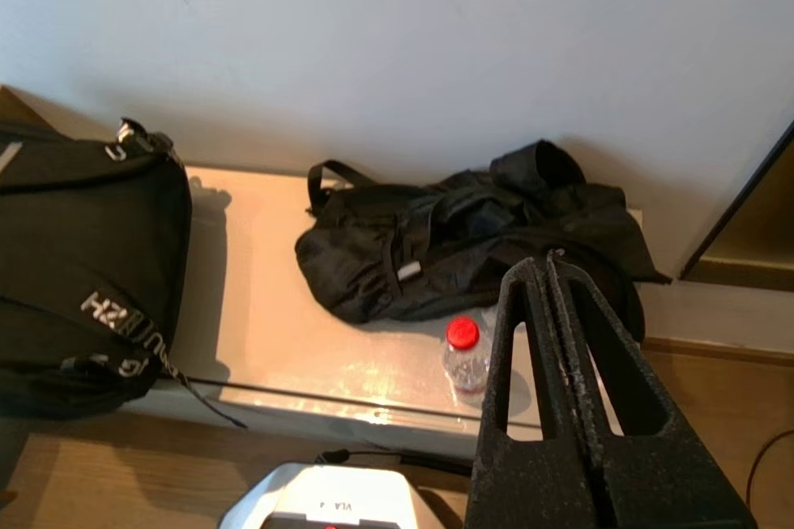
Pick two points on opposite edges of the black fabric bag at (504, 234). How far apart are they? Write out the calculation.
Physical size: about 45.0 cm
Endpoints: (315, 224), (645, 243)
Apparent size = sqrt((645 - 315)^2 + (243 - 224)^2) = 331 px
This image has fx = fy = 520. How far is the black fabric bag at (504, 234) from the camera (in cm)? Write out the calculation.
Depth = focal length * physical size / apparent size = 520 * 45.0 / 331 = 70.7 cm
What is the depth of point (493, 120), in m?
0.689
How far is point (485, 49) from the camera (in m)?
0.585
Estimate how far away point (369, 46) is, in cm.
60.4
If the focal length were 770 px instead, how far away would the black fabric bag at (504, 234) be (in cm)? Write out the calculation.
Depth = focal length * physical size / apparent size = 770 * 45.0 / 331 = 104.7 cm
